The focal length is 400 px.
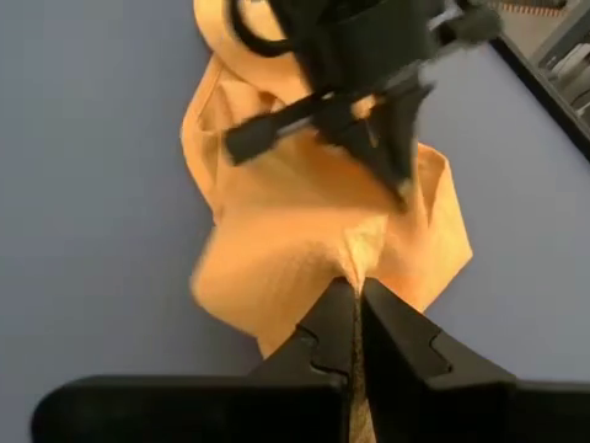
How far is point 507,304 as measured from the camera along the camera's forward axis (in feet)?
1.105

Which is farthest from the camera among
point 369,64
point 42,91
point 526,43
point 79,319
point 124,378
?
point 526,43

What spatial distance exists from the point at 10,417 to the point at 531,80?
66.1 cm

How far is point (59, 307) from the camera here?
24.2 centimetres

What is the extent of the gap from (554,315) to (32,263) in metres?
0.415

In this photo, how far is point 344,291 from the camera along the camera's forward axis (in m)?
0.092

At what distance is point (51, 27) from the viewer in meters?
0.347

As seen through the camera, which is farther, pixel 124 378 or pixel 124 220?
pixel 124 220

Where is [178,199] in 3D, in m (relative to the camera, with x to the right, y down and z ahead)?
(-0.086, -0.016, 0.300)

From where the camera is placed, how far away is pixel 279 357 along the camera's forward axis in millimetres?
62

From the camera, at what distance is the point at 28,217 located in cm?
26.4

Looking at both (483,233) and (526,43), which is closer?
(483,233)

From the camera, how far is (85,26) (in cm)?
35.9

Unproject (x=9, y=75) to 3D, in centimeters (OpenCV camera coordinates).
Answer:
(-21.5, -11.0, 31.2)

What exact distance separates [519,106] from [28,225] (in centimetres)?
55.8

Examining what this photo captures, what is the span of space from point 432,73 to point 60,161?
41.8 cm

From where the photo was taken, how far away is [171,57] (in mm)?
370

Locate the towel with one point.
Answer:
(294, 234)
